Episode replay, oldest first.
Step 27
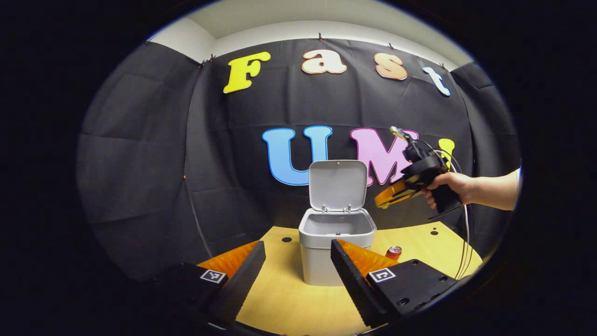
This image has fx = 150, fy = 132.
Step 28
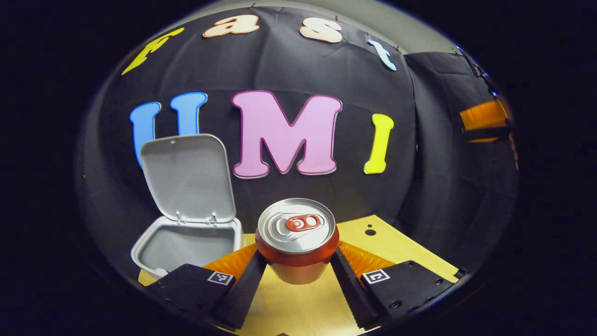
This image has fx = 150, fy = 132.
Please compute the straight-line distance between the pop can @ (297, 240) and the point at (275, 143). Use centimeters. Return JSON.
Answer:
{"answer_cm": 40.7}
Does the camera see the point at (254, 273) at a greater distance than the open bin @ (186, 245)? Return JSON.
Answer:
{"answer": false}
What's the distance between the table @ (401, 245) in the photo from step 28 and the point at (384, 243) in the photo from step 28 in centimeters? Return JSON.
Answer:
{"answer_cm": 9.2}
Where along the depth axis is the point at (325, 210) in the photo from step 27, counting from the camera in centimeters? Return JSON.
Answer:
{"answer_cm": 51.6}
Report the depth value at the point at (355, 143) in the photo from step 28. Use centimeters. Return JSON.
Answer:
{"answer_cm": 55.6}
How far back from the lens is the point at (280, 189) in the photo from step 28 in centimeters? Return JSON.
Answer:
{"answer_cm": 52.7}
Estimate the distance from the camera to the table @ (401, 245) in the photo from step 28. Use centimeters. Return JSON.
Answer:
{"answer_cm": 46.2}
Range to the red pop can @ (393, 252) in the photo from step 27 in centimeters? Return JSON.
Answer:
{"answer_cm": 38.3}
